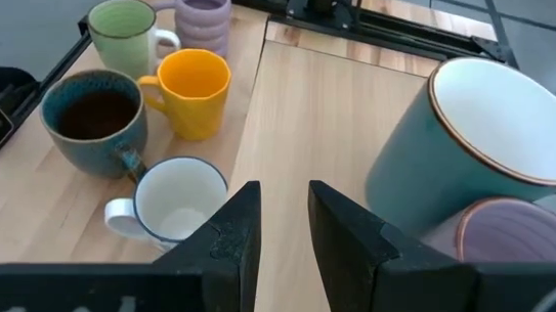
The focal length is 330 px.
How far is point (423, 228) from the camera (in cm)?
23.7
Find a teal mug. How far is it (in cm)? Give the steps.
Pixel: (93, 120)
Edge pixels: (94, 70), (94, 175)
Apparent span = 175 - 70 = 105 px
Actual span: about 11.7 cm
Depth = focal length * actual span / apparent span = 330 * 11.7 / 105 = 36.8 cm
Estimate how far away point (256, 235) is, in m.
0.083
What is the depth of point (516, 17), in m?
2.556
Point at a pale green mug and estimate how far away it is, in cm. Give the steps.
Pixel: (126, 16)
Edge pixels: (102, 58), (155, 11)
Apparent span = sqrt((155 - 102)^2 + (58 - 11)^2) = 71 px
Actual span: about 9.5 cm
Depth = focal length * actual span / apparent span = 330 * 9.5 / 71 = 44.2 cm
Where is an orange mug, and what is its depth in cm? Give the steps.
Pixel: (194, 74)
Edge pixels: (164, 58), (221, 118)
Apparent span = sqrt((221 - 164)^2 + (118 - 58)^2) = 83 px
Actual span: about 10.3 cm
Depth = focal length * actual span / apparent span = 330 * 10.3 / 83 = 41.0 cm
